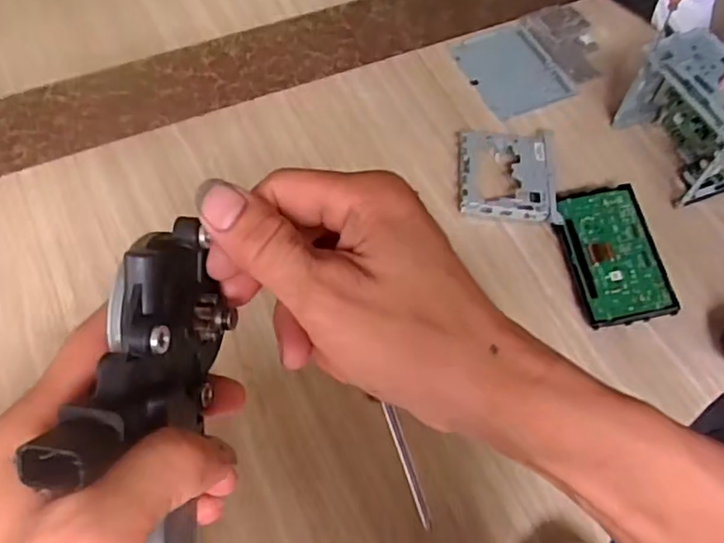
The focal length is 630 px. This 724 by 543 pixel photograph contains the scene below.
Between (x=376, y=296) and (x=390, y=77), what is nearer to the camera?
(x=376, y=296)

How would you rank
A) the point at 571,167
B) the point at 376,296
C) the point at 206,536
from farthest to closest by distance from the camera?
the point at 571,167, the point at 206,536, the point at 376,296

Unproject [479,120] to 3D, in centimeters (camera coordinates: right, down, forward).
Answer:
(18.3, -23.5, 99.9)

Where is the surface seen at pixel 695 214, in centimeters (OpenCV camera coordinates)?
(50.5, -8.6, 96.7)

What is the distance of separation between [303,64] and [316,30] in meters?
0.081

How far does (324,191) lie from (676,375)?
75.0cm

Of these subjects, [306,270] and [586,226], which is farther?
[586,226]

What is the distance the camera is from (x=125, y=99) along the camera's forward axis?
0.975m

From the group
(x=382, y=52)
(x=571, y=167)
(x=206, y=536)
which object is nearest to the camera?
(x=206, y=536)

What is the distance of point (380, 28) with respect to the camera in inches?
42.67

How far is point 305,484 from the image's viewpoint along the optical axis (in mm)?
715

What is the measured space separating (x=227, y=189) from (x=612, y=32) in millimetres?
1074

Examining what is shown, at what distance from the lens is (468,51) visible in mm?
1058

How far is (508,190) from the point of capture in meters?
0.923

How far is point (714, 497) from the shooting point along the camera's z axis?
0.221 meters

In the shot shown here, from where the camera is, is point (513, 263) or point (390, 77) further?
point (390, 77)

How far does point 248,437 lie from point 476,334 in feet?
1.848

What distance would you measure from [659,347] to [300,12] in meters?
0.786

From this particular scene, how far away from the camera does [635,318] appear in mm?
822

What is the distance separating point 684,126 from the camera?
959 mm

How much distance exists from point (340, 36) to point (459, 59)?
0.201m

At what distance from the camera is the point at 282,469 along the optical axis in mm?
721

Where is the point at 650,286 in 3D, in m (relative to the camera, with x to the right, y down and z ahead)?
(0.382, 0.021, 0.838)
